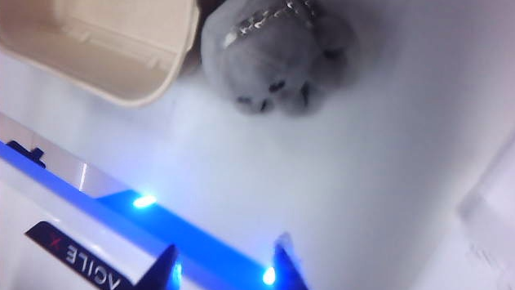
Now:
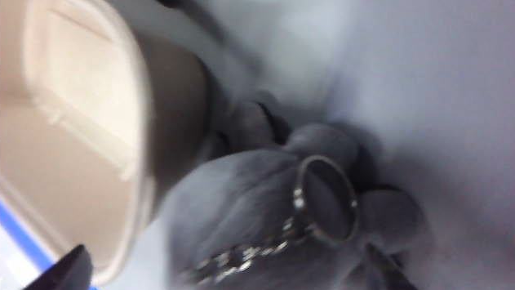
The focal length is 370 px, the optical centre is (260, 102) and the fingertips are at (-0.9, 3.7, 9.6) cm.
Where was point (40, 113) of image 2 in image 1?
[68, 36]
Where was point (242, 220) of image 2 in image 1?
[259, 3]
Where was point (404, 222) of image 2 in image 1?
[342, 30]
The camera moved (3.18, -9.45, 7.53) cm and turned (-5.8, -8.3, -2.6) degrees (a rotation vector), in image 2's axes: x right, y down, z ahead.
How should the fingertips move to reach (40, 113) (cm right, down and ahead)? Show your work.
In image 1: (68, 36)
Lens distortion: small
With the camera's turn undone = (68, 36) rotated by (5.8, 8.3, 2.6) degrees = (132, -5)
Disparity in y = -5 - 113 = -118 px
Pixels from centre = -5 - 102 = -107 px
Depth = (focal length · move down - pixels from centre · move ahead) / disparity = (370 · (-9.45) - (-107) · 7.53) / (-118) = (-3496.5 - (-805.71)) / (-118) = -2690.79 / (-118) = 22.8 cm
Right of the camera ≈ -13.4 cm
Down from the camera ≈ 0.6 cm
Offset = (right, down, depth) - fingertips = (-13.4, 0.6, 22.8) - (-0.9, 3.7, 9.6) = (-12.5, -3.1, 13.2) cm
Is that point where the fingertips would close? no
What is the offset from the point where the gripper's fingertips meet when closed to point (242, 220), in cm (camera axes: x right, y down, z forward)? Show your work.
In image 1: (259, 3)
Lens distortion: small
With the camera's turn undone = (259, 3) rotated by (5.8, 8.3, 2.6) degrees = (319, -39)
Disparity in y = -39 - 220 = -259 px
Pixels from centre = -39 - 102 = -141 px
Depth = (focal length · move down - pixels from centre · move ahead) / disparity = (370 · (-9.45) - (-141) · 7.53) / (-259) = (-3496.5 - (-1061.73)) / (-259) = -2434.77 / (-259) = 9.4 cm
Right of the camera = (x - centre x) · depth / focal length = (242 - 260) · 9.4 / 370 = -0.5 cm
Down from the camera = (y - centre y) · depth / focal length = (220 - 102) · 9.4 / 370 = 3.0 cm
Offset = (right, down, depth) - fingertips = (-0.5, 3.0, 9.4) - (-0.9, 3.7, 9.6) = (0.4, -0.7, -0.2) cm
Is that point where the fingertips would close? yes
